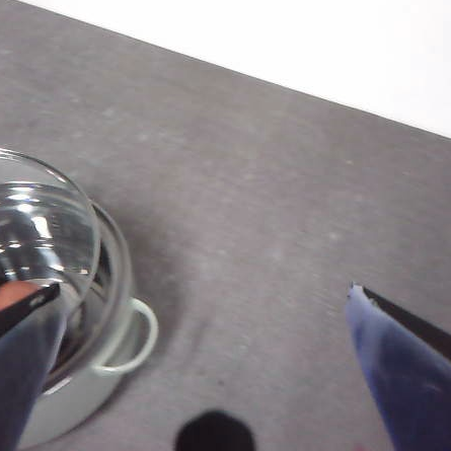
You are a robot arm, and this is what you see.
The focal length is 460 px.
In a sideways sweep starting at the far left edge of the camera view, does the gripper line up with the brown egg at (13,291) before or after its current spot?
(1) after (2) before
(2) before
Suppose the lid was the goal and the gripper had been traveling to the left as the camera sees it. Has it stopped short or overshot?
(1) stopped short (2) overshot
(1) stopped short
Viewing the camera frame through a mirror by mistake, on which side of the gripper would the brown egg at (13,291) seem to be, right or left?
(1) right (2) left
(1) right
